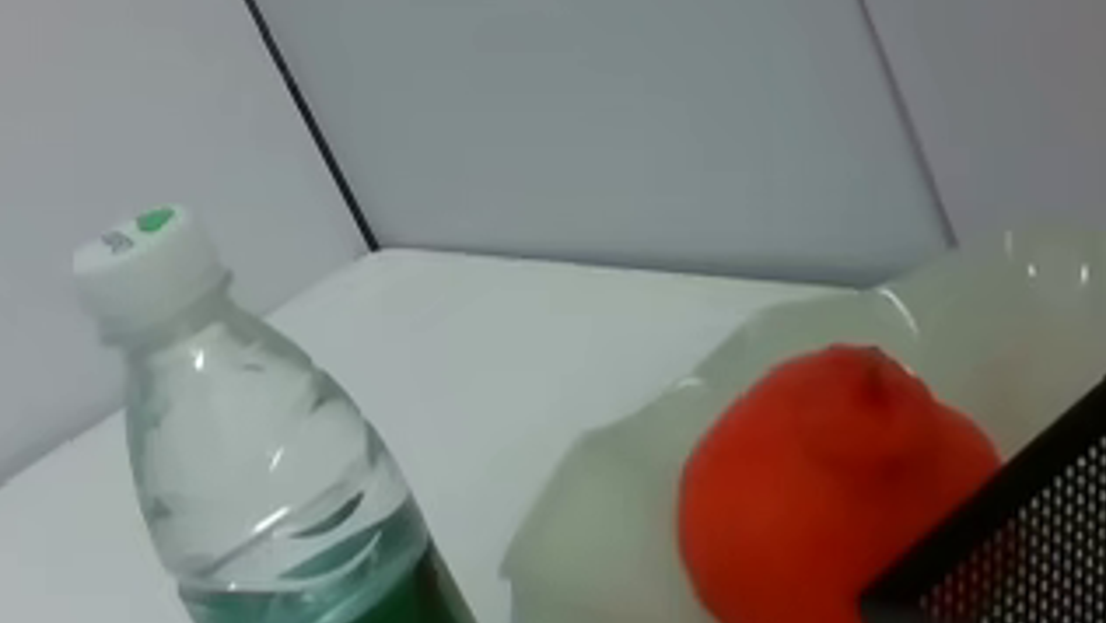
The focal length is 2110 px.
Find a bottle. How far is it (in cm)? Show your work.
Location: (281, 512)
Endpoints: (190, 613), (409, 497)
Span in the image = √((409 - 190)² + (613 - 497)²) = 248 px
Actual span ≈ 5.7 cm
Distance = focal length × actual span / span in the image = 2110 × 5.7 / 248 = 48.5 cm
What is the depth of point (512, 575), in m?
0.528
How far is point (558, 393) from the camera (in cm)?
78.1
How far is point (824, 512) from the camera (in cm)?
51.0
